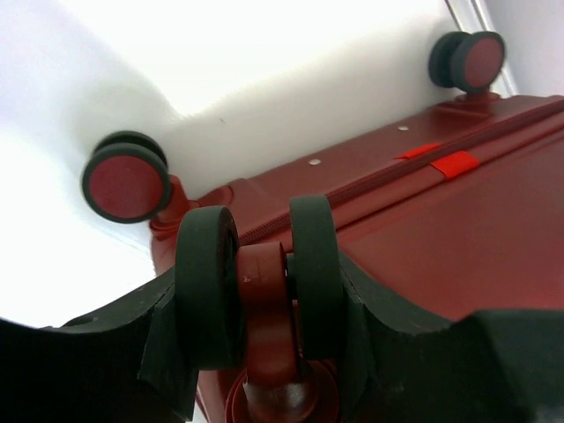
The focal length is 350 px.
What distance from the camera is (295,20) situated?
0.918 feet

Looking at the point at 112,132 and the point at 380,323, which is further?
the point at 112,132

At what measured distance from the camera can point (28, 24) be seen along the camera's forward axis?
209mm

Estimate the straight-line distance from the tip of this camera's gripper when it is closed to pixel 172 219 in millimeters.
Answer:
131

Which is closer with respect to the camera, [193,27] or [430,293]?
[430,293]

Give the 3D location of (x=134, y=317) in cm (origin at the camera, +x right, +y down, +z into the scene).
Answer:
(-3.3, 2.3, 7.5)

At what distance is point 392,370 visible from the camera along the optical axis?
0.06 m

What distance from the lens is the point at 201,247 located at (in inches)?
4.12

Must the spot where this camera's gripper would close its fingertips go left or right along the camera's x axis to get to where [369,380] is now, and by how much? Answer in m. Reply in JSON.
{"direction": "right", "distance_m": 0.026}

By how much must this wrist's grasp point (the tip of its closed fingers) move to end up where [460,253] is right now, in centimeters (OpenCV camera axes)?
(10.9, 0.6, 5.1)

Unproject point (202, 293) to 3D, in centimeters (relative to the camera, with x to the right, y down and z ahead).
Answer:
(-2.4, 2.3, 9.8)

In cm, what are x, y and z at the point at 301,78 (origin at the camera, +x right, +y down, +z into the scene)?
(1.4, -11.7, 30.2)

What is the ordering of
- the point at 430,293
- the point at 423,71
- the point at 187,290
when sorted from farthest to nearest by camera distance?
the point at 423,71, the point at 430,293, the point at 187,290

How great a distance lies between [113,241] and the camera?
0.28 meters

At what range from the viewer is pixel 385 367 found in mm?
66

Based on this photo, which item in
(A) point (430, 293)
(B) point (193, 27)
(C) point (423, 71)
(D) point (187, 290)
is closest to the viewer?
(D) point (187, 290)

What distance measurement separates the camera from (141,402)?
77 mm

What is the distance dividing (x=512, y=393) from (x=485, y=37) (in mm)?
371

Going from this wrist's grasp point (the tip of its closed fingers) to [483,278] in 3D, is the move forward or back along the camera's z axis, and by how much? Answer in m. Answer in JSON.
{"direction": "forward", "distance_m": 0.036}

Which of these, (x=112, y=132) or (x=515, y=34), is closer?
(x=112, y=132)

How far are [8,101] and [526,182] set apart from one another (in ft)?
1.15

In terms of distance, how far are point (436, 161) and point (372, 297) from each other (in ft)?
0.70

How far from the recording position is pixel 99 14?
222 mm

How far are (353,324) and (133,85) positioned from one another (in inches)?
9.18

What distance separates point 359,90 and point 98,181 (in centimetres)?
24.3

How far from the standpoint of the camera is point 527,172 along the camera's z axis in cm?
24.9

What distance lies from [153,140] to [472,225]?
234 millimetres
